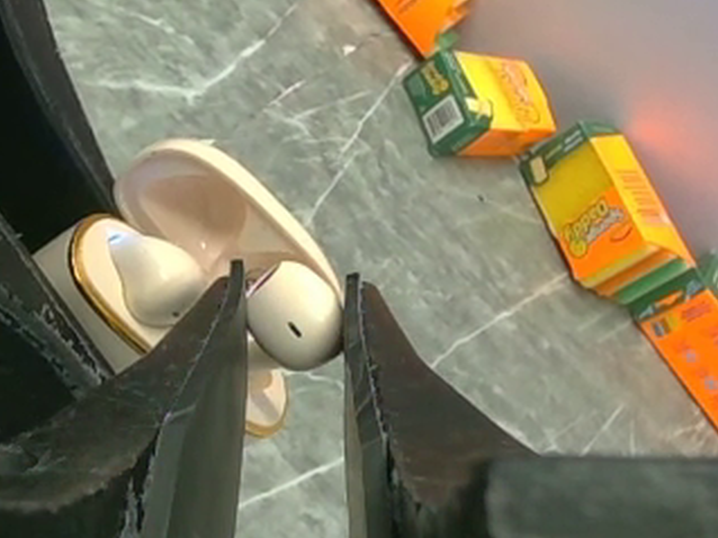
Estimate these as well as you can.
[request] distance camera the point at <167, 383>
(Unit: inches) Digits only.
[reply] 3.9
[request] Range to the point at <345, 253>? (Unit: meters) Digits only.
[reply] 0.602
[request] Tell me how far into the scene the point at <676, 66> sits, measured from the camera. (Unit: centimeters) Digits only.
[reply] 73.1
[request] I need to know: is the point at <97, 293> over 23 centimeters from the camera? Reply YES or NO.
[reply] NO.
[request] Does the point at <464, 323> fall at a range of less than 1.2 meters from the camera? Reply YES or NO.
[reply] YES.
